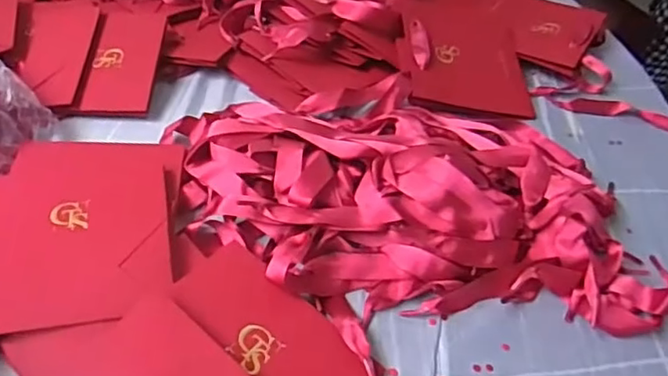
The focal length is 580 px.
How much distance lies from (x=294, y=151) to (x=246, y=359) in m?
0.17

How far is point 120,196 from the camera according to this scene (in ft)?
1.43

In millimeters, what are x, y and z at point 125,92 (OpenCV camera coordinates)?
(-206, -94, 560)

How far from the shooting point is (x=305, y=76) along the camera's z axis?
614mm

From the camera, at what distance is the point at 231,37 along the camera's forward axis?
2.081 ft

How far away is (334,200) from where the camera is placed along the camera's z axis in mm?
465

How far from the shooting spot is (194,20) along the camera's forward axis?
0.68 metres

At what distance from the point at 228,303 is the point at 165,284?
4.4cm

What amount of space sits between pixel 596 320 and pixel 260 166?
26.8 cm

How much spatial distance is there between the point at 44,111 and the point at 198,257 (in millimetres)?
235

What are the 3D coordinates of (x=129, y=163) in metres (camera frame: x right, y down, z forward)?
(-0.170, -0.020, 0.471)

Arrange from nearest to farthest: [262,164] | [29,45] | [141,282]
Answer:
[141,282]
[262,164]
[29,45]

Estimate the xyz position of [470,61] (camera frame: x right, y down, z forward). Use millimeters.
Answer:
(144, -134, 627)

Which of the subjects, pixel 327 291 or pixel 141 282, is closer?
pixel 141 282

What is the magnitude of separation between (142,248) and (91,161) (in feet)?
0.39

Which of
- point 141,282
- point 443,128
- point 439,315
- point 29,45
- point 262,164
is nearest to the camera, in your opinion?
point 141,282

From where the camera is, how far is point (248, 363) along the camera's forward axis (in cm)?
36.5

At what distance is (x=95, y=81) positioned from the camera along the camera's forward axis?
56.7 cm

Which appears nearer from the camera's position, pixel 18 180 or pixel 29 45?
pixel 18 180

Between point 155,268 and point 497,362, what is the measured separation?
23.8cm

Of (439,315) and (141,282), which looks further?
(439,315)

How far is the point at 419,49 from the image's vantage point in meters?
0.60

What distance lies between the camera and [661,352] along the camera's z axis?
1.389 feet
